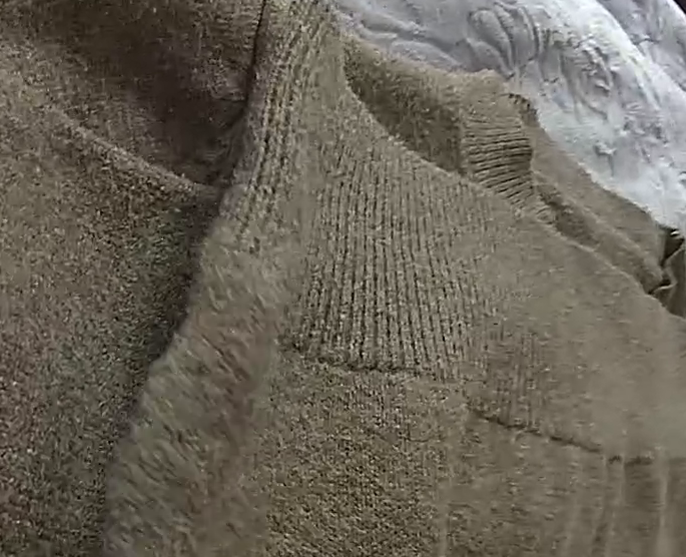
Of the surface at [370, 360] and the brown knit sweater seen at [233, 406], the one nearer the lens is the brown knit sweater seen at [233, 406].
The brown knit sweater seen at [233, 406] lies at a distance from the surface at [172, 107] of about 5.7 cm.
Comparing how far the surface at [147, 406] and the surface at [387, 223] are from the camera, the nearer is the surface at [147, 406].
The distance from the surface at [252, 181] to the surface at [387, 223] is 3.9 cm.
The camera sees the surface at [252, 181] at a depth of 11.6 cm.
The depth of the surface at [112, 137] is 10.3 cm.
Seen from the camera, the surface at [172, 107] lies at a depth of 11.2 cm.
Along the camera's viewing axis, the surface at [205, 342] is 10.0 cm out.
